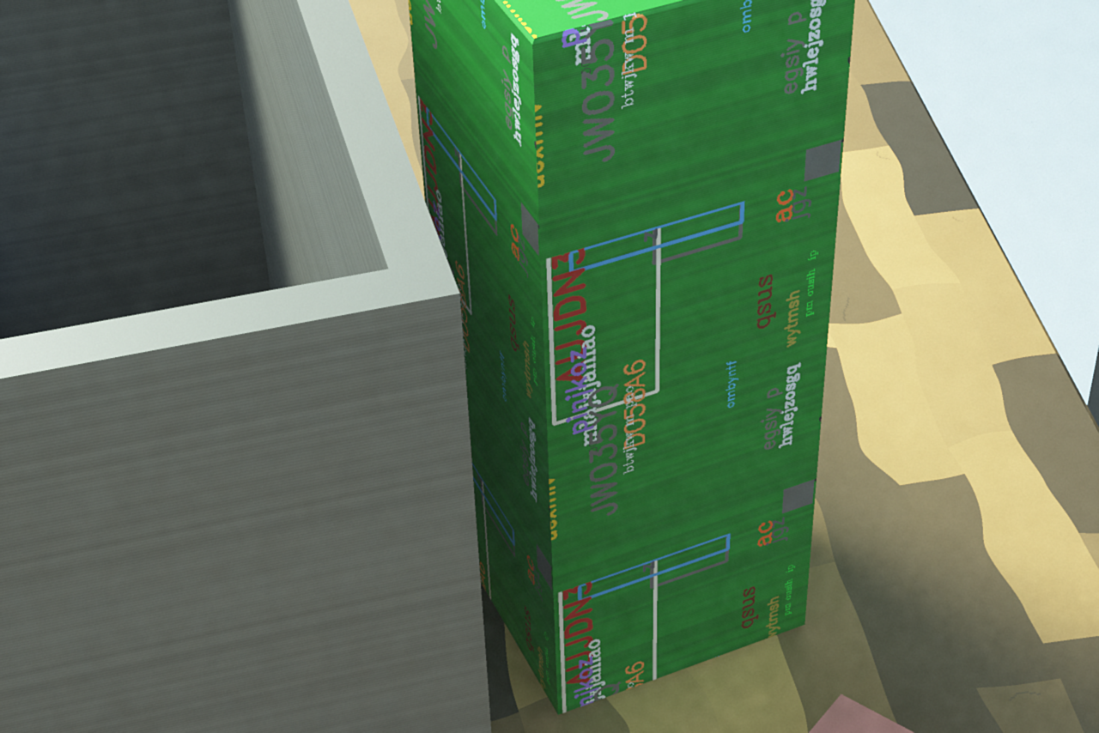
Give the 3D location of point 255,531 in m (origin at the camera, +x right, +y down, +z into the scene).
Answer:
(-0.048, 0.027, 0.326)

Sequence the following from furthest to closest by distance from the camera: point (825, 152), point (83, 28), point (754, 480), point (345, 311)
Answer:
point (83, 28), point (754, 480), point (825, 152), point (345, 311)

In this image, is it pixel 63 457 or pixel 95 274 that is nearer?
pixel 63 457

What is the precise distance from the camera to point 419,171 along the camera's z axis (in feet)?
2.35

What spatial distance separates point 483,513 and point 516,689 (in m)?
0.05

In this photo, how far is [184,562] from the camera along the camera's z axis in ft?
1.07

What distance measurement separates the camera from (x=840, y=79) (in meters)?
0.43

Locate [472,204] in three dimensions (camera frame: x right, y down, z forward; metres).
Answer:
(-0.018, -0.037, 0.463)

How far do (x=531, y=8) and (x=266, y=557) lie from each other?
0.13 metres

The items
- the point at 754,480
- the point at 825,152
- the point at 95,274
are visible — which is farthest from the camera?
the point at 95,274

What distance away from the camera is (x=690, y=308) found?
45.5 cm

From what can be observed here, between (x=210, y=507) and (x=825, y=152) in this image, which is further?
(x=825, y=152)

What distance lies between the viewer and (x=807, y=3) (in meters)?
0.42

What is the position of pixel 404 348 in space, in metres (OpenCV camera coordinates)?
(-0.022, -0.003, 0.310)

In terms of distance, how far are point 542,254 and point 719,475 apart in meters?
0.10

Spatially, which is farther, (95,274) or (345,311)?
(95,274)

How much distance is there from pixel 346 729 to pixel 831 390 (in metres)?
0.29

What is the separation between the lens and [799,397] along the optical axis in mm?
489

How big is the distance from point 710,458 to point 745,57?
112 millimetres

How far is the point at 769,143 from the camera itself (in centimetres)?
43.5

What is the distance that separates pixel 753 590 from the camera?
20.75 inches

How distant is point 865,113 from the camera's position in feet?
2.42

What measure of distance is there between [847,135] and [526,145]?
0.34 m
